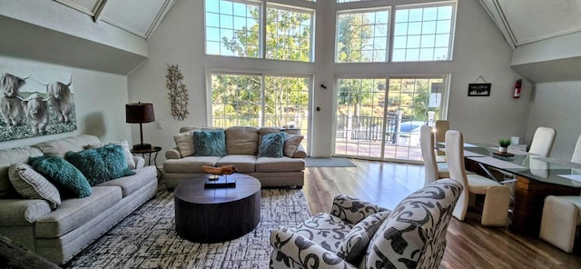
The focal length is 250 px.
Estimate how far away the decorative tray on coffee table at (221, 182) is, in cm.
280.5
